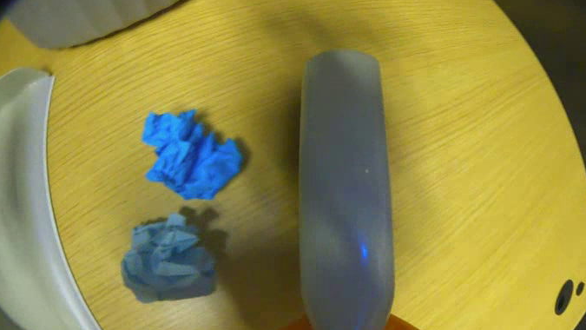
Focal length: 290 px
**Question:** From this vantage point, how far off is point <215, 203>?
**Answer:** 13 centimetres.

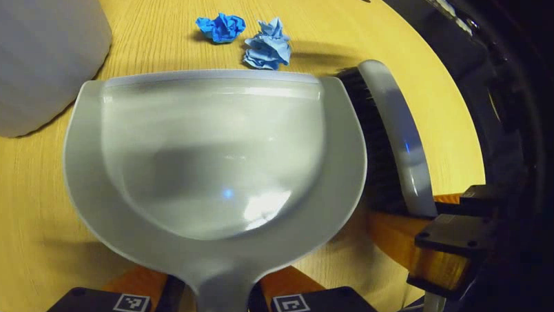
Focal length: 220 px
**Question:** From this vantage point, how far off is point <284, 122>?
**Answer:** 15 centimetres.

